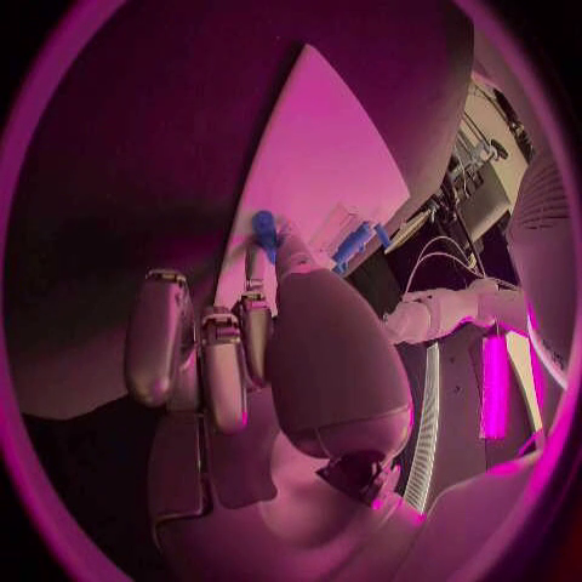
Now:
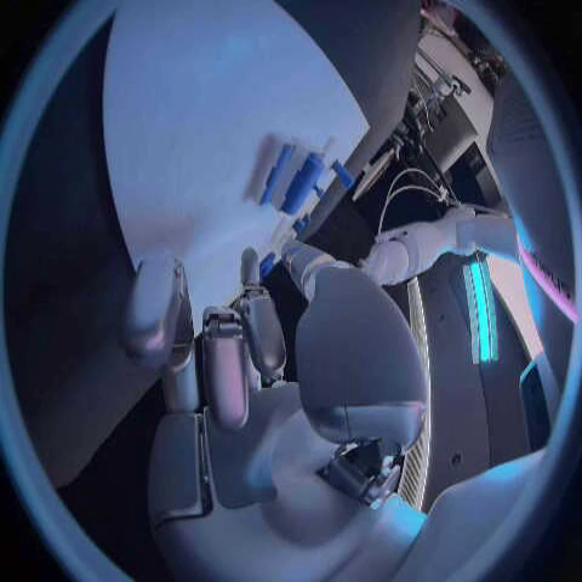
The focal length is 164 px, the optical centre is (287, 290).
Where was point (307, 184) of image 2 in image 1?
[356, 243]
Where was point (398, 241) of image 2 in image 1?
[422, 303]
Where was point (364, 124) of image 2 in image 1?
[405, 193]
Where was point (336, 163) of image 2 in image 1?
[378, 225]
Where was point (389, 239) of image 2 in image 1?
[415, 300]
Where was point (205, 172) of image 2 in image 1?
[294, 220]
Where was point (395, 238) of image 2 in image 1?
[420, 300]
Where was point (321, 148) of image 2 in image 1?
[371, 217]
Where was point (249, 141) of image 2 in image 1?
[325, 205]
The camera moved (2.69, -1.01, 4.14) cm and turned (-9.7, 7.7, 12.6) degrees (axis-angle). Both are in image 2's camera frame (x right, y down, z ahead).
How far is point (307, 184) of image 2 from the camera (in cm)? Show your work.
Same point in image 1: (356, 243)
Lens distortion: too large to triangulate
Estimated depth ≈ 15.5 cm
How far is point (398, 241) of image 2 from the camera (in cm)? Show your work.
Same point in image 1: (422, 303)
Lens distortion: too large to triangulate
Estimated depth ≈ 33.8 cm
